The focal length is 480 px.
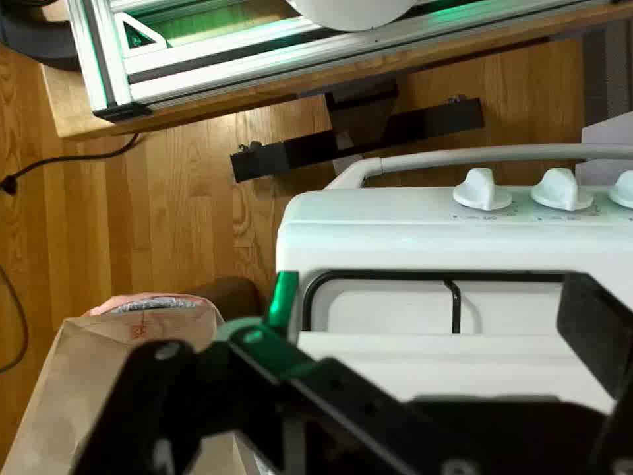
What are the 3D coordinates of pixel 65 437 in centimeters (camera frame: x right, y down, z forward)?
(-25.8, 20.7, 51.0)

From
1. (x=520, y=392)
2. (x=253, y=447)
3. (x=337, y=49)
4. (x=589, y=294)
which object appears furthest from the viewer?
(x=337, y=49)

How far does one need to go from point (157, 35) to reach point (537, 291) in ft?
1.26

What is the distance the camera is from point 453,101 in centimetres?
119.6

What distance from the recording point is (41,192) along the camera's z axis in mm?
1368

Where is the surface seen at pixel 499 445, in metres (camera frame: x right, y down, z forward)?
(0.032, 0.036, 0.083)

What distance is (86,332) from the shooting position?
702 millimetres

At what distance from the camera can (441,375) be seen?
1.101 feet

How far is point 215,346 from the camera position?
12.0 cm

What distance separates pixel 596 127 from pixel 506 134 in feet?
0.73

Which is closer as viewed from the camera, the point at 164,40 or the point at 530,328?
the point at 530,328

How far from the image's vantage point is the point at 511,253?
0.36 m

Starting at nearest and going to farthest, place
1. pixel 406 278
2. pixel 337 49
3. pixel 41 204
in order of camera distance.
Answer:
pixel 406 278, pixel 337 49, pixel 41 204

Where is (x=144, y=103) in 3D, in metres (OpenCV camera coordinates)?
(-0.153, -0.120, 0.439)

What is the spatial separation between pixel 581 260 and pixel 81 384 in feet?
1.81

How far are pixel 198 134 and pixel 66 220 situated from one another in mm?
437

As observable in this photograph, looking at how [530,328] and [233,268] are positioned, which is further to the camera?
[233,268]

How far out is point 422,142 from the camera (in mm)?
1259

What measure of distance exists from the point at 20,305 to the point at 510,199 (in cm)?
140.1

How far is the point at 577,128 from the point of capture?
122.0 cm

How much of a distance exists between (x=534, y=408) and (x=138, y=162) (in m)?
1.38

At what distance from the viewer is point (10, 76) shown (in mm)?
1365

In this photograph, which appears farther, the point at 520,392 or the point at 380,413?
the point at 520,392
